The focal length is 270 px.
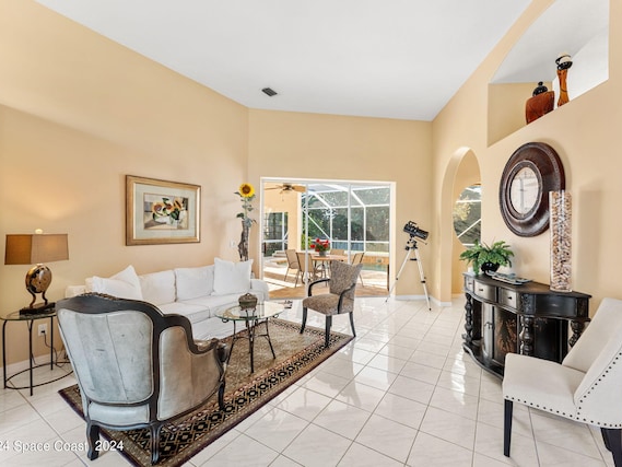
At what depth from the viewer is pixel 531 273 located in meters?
2.82

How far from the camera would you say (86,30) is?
3316 millimetres

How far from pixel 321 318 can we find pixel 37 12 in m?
5.09

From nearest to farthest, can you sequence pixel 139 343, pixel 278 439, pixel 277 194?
pixel 139 343 → pixel 278 439 → pixel 277 194

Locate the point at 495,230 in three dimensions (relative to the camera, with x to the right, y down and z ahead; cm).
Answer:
(244, -4, 349)

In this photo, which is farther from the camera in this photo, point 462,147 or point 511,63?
point 462,147

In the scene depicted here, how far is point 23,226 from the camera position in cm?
287

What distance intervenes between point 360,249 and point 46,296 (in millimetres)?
4929

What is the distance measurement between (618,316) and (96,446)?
11.5 feet

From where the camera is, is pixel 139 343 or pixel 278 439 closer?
pixel 139 343

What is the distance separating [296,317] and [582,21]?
5.07 metres

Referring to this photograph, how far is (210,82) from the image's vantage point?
4.52 meters

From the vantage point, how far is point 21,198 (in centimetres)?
286

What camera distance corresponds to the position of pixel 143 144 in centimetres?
387

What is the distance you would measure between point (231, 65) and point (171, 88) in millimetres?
998

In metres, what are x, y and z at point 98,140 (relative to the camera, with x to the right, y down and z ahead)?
(-2.61, -1.15, 3.42)

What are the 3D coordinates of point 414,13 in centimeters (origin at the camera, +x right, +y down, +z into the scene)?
(114, -240, 291)

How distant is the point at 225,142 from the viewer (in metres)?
4.99

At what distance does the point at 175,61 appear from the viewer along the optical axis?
3.98 meters

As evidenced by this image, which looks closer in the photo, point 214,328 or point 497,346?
point 497,346

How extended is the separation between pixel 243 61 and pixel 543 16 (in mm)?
3572

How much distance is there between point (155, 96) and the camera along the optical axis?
13.1 ft

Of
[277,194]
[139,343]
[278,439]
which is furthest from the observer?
[277,194]
